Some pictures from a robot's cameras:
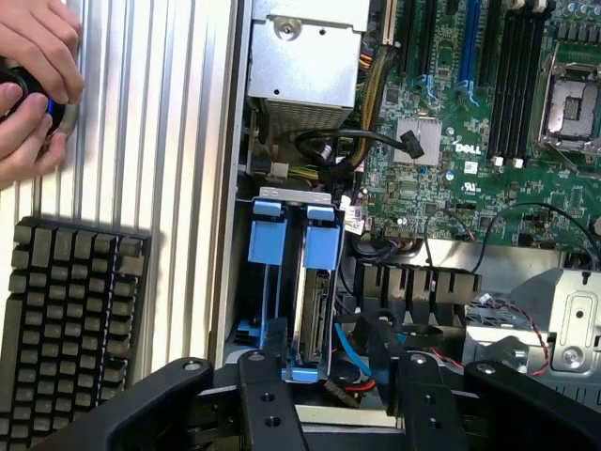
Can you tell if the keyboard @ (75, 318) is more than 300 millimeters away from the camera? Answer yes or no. Yes.
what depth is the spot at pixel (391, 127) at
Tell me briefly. Maybe 365 millimeters.
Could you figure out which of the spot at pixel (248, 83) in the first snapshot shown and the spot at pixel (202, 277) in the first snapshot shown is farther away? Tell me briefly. My answer is the spot at pixel (202, 277) in the first snapshot shown.
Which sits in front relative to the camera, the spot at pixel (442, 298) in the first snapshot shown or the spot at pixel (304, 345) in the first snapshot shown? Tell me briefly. That's the spot at pixel (304, 345) in the first snapshot shown.
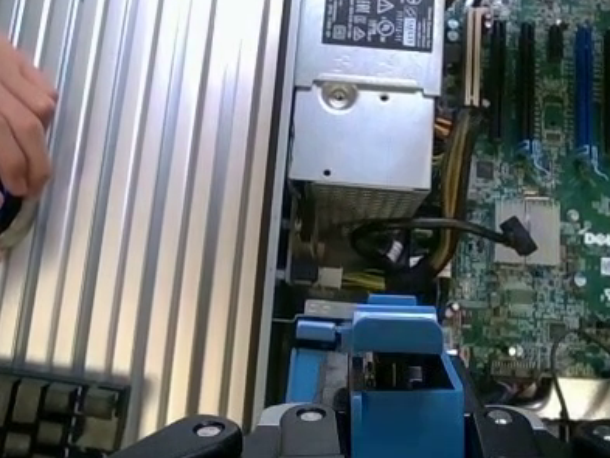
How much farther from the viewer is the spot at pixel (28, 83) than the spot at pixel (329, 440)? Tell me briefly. By about 317 millimeters.
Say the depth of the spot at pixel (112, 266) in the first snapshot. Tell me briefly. Depth: 360 millimeters.
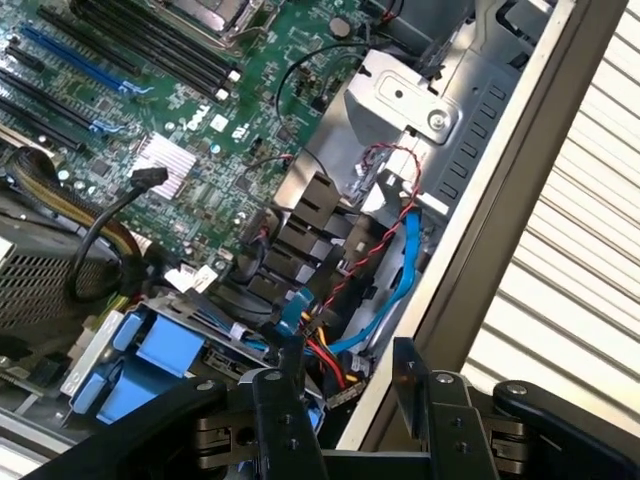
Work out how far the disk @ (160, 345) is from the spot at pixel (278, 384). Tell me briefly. It comes to 119 millimeters.
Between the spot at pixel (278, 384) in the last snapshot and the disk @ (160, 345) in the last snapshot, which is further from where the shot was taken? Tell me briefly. My answer is the disk @ (160, 345) in the last snapshot.
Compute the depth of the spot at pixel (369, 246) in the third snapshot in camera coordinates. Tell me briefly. Somewhere near 283 millimeters.
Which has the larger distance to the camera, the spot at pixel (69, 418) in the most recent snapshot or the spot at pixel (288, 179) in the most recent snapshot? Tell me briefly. The spot at pixel (288, 179) in the most recent snapshot is farther.
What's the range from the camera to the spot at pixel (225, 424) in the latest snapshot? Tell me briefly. It's 99 millimeters away.
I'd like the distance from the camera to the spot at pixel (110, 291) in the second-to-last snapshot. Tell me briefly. Approximately 435 millimeters.
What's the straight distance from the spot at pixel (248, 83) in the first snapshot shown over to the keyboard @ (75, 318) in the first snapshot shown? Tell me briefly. The distance is about 297 millimeters.
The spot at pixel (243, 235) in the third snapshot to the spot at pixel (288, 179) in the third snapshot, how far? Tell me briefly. Roughly 71 millimeters in a straight line.
